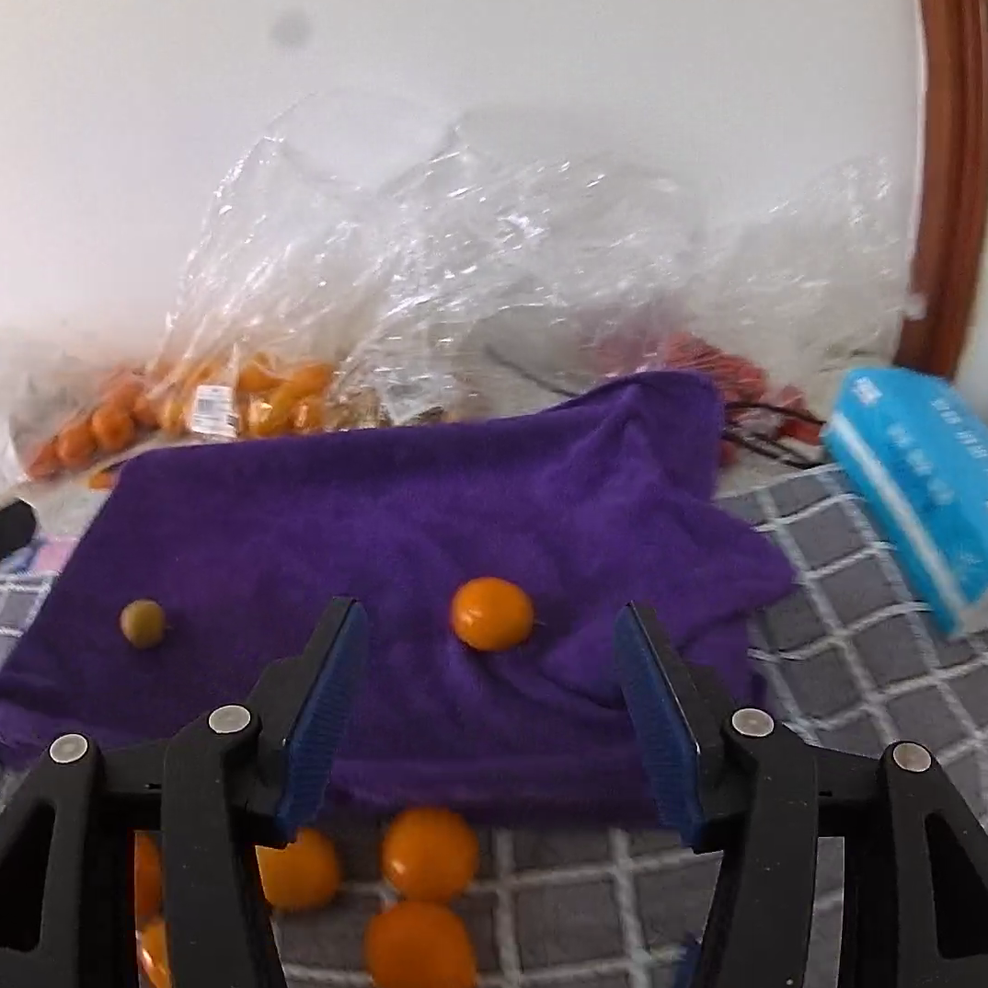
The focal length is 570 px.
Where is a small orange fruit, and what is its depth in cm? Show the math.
Pixel: (492, 612)
Endpoints: (450, 614), (534, 614)
Size in the image = 534 - 450 = 84 px
Real size: about 3.6 cm
Distance from the camera = focal length * real size / size in the image = 570 * 3.6 / 84 = 24.4 cm
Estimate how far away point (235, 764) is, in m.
0.06
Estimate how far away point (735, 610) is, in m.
0.20
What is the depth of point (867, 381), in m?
0.26
